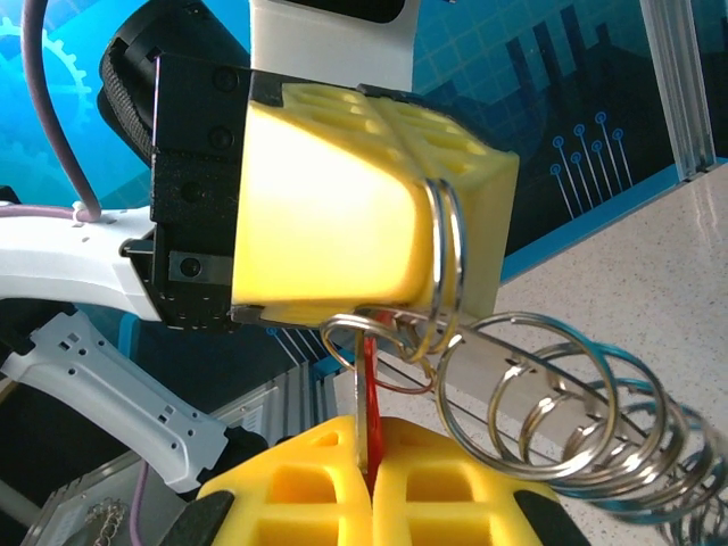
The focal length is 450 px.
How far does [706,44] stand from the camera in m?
0.618

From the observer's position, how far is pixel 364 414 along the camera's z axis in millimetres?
72

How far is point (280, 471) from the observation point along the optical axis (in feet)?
0.232

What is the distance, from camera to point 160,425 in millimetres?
409

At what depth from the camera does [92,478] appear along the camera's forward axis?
82.7cm

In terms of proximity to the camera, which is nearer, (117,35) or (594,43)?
(117,35)

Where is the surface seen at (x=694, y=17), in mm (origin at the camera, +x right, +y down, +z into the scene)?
(456, -361, 613)

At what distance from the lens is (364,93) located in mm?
108

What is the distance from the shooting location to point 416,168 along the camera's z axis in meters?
0.062

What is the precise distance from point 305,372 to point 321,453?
2.336 feet

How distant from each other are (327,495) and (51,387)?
1.294 feet

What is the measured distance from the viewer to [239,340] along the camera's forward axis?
761 millimetres

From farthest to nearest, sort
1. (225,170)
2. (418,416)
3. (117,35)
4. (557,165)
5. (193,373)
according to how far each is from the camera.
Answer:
(193,373) → (557,165) → (418,416) → (117,35) → (225,170)

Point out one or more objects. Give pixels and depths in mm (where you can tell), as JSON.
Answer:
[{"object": "key", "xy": [369, 380]}, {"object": "counter", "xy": [670, 284], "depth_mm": 524}, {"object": "keyring", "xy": [446, 269]}]

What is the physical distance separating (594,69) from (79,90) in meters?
0.727

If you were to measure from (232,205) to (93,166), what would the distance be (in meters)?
0.618

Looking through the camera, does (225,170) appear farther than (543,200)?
No

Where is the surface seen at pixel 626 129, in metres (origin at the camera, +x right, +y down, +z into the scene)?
(0.415, -0.236, 0.702)
